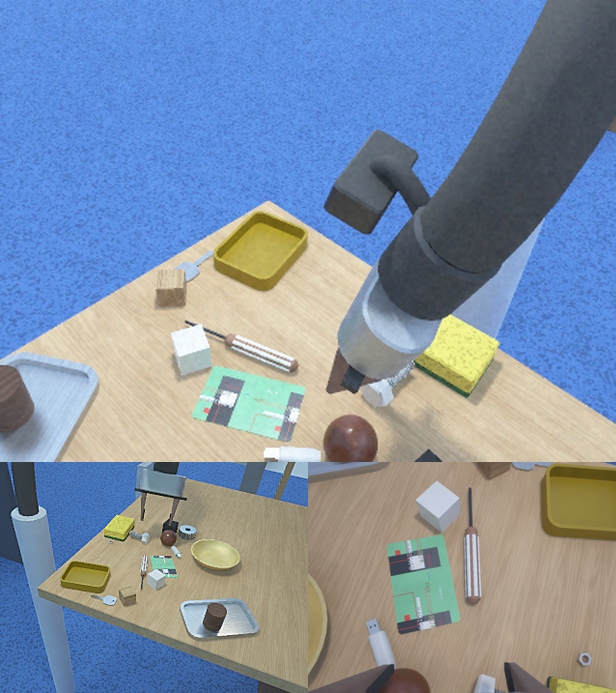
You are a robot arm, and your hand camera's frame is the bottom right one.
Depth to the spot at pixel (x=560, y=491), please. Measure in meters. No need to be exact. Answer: I'd estimate 0.25 m.
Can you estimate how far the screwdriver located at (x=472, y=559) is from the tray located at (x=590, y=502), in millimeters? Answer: Best guess: 141 mm.
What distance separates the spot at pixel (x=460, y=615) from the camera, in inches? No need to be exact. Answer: I'd estimate 9 in.
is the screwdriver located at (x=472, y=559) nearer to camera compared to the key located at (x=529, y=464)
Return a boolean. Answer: True
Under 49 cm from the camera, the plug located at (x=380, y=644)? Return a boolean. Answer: True
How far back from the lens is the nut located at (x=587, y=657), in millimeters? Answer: That's 203 mm.
